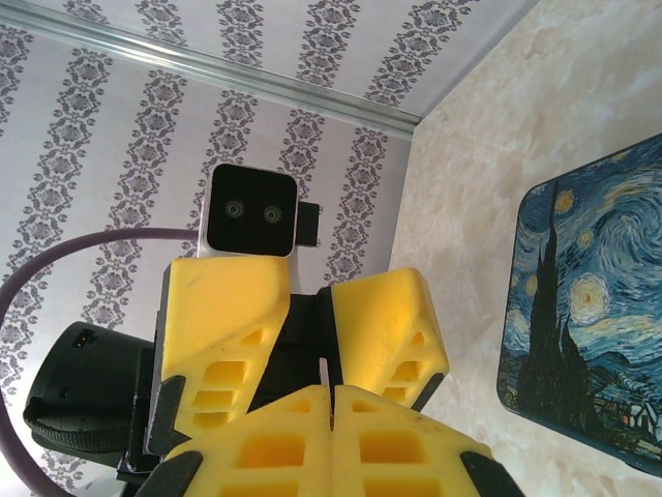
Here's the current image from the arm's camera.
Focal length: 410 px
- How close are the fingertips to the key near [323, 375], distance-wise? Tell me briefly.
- Distance is 0.079m.
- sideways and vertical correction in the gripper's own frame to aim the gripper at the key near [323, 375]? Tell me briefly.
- Shift 0.004m to the left and 0.048m down.
